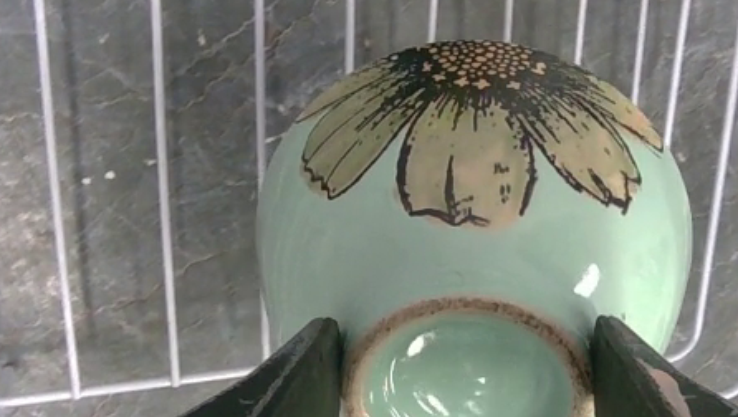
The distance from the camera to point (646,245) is 0.151 m.
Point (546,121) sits 0.154 m from the camera.
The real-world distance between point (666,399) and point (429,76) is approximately 0.097 m.
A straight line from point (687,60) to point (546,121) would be 0.200 m long.
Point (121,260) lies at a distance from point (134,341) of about 0.031 m.
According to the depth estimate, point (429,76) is 0.165 m from the camera.
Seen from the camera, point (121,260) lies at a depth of 0.266 m.
